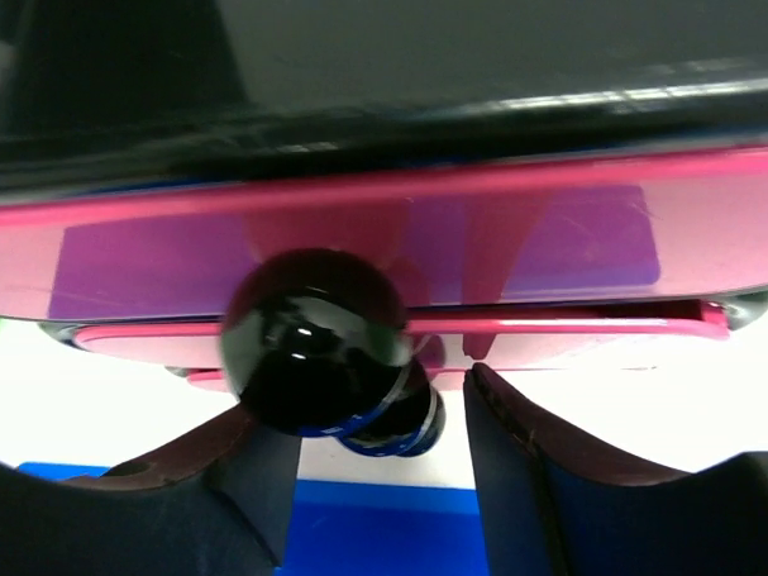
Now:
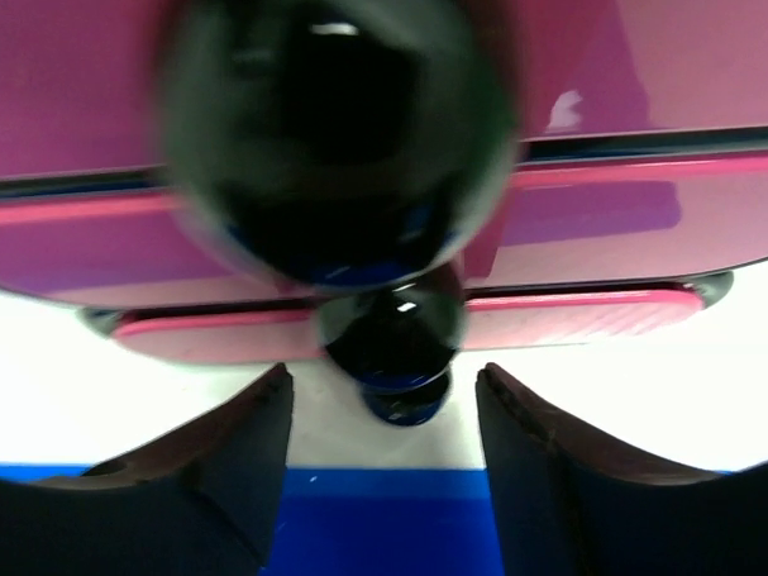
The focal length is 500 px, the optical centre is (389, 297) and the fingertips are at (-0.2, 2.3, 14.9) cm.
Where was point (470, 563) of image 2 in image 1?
[463, 566]
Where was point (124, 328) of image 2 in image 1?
[194, 375]
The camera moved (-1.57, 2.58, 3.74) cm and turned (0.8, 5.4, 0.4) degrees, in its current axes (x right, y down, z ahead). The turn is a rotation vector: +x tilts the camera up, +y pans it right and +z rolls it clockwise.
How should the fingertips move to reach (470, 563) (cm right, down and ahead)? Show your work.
Same point in image 1: (463, 566)
Lens distortion: small
With the camera's turn undone = (463, 566) rotated by (-0.8, -5.4, -0.4) degrees = (418, 572)
Disparity in x = 418 - 470 = -52 px
Pixels from centre = 418 - 389 = 29 px
Depth = (focal length * move right - pixels from centre * move ahead) / disparity = (500 * (-1.57) - 29 * 3.74) / (-52) = (-785 - 108.46) / (-52) = -893.46 / (-52) = 17.2 cm
Right of the camera ≈ 2.8 cm
Down from the camera ≈ 9.3 cm
From the fingertips = (right, down, depth) - fingertips = (2.8, 9.3, 17.2) - (-0.2, 2.3, 14.9) = (3.0, 7.0, 2.3) cm
Between the fingers? no
